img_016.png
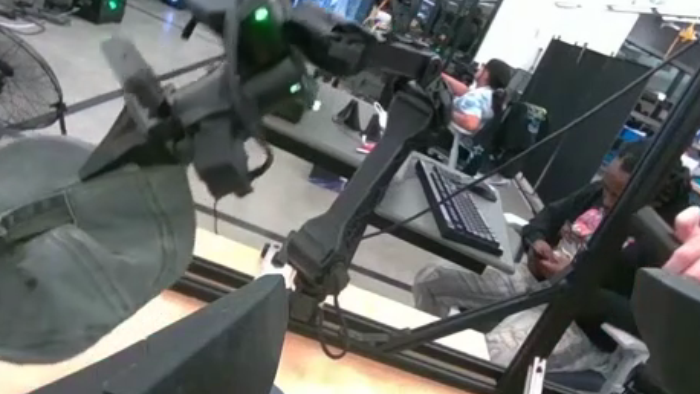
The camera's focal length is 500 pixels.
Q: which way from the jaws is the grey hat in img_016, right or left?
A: left
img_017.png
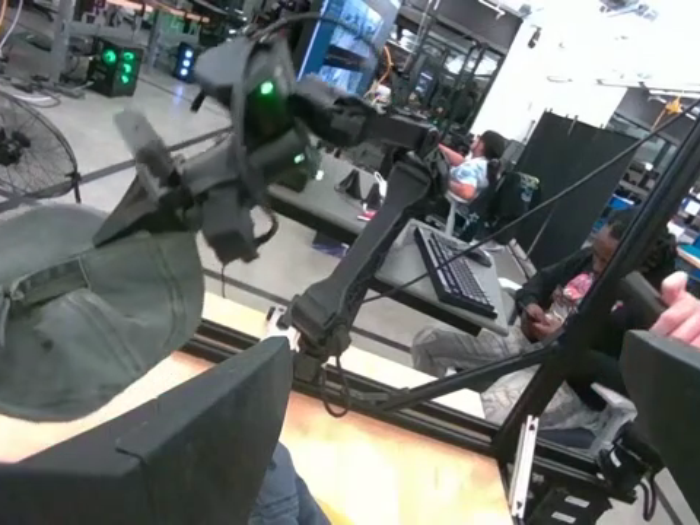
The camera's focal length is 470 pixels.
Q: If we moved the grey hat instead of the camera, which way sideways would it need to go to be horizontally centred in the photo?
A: right
